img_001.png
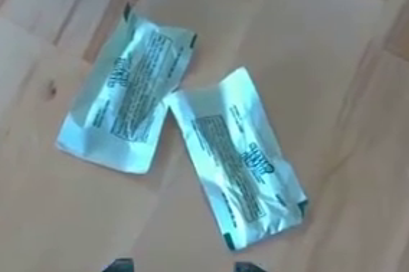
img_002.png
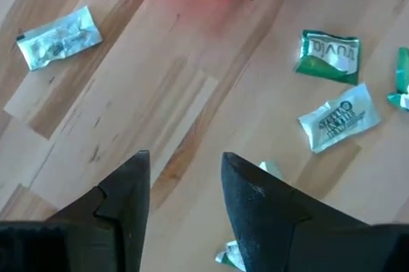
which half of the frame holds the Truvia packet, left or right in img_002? Right
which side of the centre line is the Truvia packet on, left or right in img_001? Left
